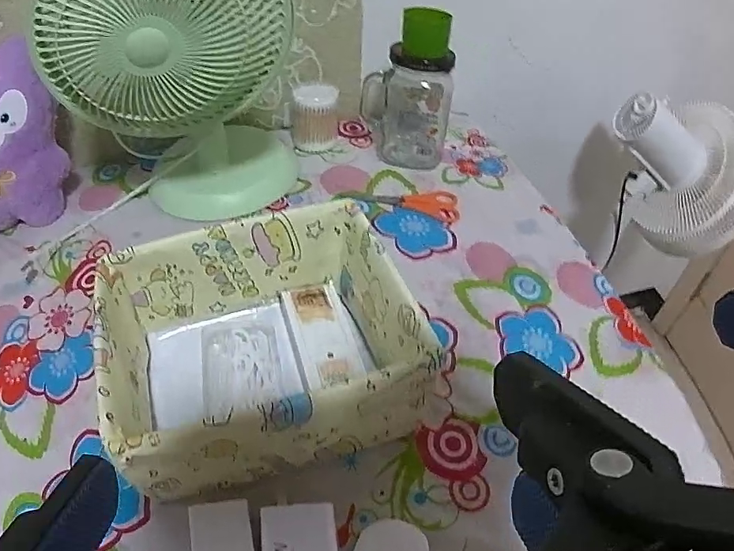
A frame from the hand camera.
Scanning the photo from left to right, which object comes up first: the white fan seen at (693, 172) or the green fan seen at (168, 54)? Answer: the green fan
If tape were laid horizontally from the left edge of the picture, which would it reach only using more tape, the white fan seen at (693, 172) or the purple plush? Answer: the white fan
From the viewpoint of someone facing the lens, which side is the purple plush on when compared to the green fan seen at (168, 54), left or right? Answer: right
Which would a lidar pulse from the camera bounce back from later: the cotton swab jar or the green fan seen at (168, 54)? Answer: the cotton swab jar
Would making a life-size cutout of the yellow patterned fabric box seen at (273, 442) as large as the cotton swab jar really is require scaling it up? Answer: no
